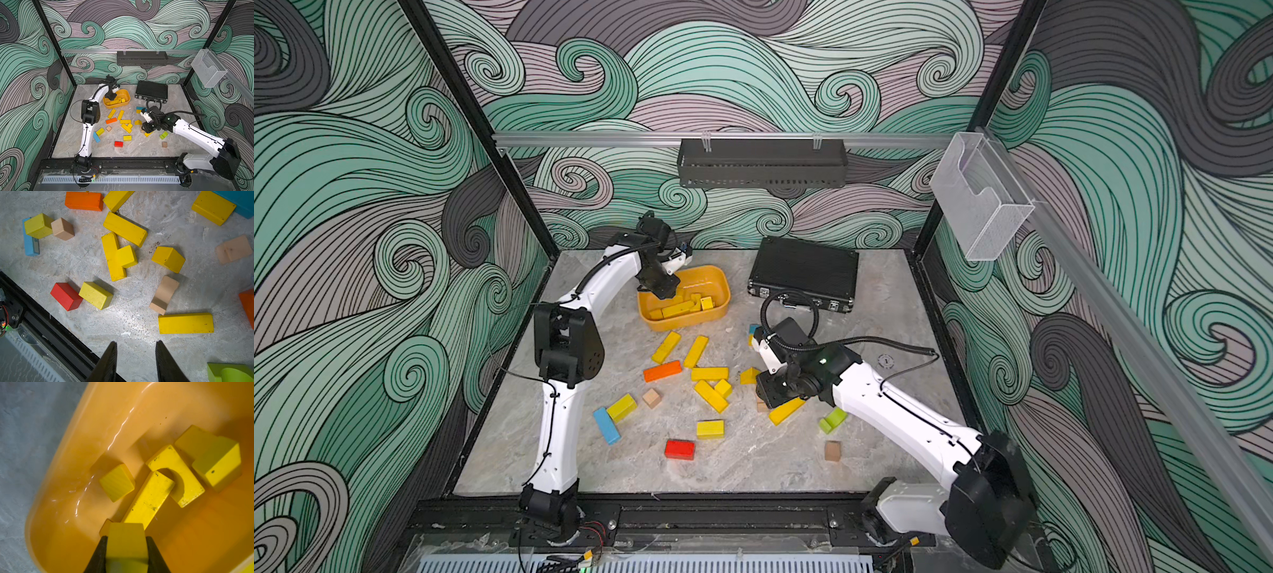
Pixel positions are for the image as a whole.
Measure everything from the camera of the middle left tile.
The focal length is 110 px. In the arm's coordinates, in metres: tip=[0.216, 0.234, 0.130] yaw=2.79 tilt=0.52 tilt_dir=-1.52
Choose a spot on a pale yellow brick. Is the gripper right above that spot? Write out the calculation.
Pale yellow brick: at (95, 295)
Where the gripper would land: (147, 313)
Gap right in the image ≈ -0.097 m
Gap up in the image ≈ 0.033 m
Image right, in the arm's axes = (cos(yaw), sin(yaw)) = (cos(2.79), sin(2.79)) = (-0.939, 0.344)
Image up, in the arm's axes = (-sin(yaw), cos(yaw)) = (-0.344, -0.939)
Move = gap right × image right + gap up × image up = -0.097 × (-0.939, 0.344) + 0.033 × (-0.344, -0.939) = (0.080, -0.064) m
New position = tip + move = (0.216, 0.234) + (0.080, -0.064) = (0.296, 0.170) m
Length of the move = √(0.080² + (-0.064)²) = 0.102 m
Lined up (within 0.02 m)? 0.102 ≥ 0.02, so no
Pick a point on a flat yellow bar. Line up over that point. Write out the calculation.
Flat yellow bar: at (186, 323)
Where the gripper would land: (147, 313)
Gap right in the image ≈ 0.071 m
Gap up in the image ≈ -0.010 m
Image right, in the arm's axes = (cos(yaw), sin(yaw)) = (cos(2.79), sin(2.79)) = (-0.939, 0.344)
Image up, in the arm's axes = (-sin(yaw), cos(yaw)) = (-0.344, -0.939)
Move = gap right × image right + gap up × image up = 0.071 × (-0.939, 0.344) + (-0.010) × (-0.344, -0.939) = (-0.063, 0.034) m
New position = tip + move = (0.216, 0.234) + (-0.063, 0.034) = (0.153, 0.268) m
Length of the move = √((-0.063)² + 0.034²) = 0.072 m
Already lined up (within 0.02 m)? 0.072 ≥ 0.02, so no
